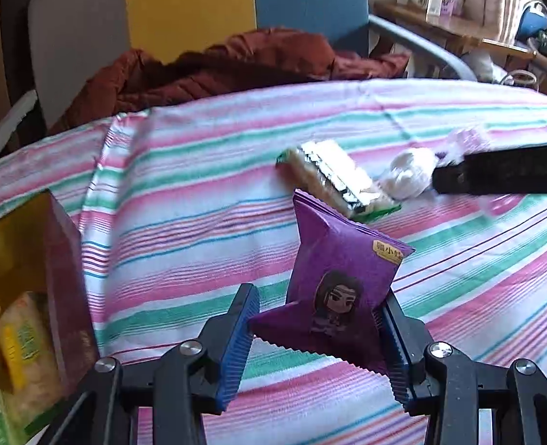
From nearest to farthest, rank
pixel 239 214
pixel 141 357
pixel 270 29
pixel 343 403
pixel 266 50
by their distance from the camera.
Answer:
pixel 343 403, pixel 141 357, pixel 239 214, pixel 266 50, pixel 270 29

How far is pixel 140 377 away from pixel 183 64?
51.8 cm

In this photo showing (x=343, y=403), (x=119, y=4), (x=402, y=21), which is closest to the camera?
(x=343, y=403)

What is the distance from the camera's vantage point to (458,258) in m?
0.195

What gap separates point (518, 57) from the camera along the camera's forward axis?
29.27 inches

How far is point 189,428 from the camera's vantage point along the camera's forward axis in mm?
49

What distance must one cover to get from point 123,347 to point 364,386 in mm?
148

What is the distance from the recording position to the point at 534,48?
0.934 m

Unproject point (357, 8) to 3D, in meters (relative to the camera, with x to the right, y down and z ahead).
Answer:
(0.244, -0.680, 0.740)

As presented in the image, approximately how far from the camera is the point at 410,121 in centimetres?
32.3

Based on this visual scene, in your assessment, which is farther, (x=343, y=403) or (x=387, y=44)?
(x=387, y=44)

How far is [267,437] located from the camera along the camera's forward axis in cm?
12.6

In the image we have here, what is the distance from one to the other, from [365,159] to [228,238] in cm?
15.5

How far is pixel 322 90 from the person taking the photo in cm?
37.7

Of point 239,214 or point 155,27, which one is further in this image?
point 155,27

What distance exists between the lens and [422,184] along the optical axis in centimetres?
22.1

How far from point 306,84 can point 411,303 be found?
1.106 feet

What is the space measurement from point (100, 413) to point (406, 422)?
0.149 m

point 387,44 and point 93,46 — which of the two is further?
point 387,44

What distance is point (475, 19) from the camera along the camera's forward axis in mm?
934

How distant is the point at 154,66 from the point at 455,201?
0.529 m

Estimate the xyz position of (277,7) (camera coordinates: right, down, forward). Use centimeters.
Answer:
(-1.0, -62.5, 70.6)

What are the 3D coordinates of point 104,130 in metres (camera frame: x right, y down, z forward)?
(-0.235, -0.120, 0.346)
